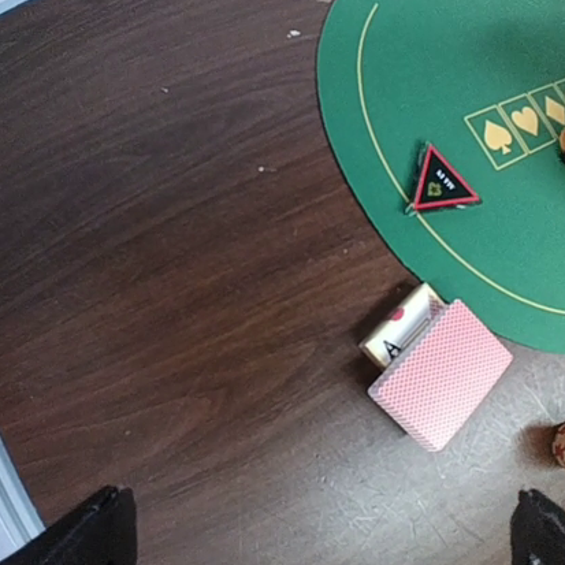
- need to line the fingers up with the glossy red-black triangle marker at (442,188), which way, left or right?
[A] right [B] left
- [A]
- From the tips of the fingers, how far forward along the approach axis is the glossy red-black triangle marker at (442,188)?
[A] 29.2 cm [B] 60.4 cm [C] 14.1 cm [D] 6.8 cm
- [A]
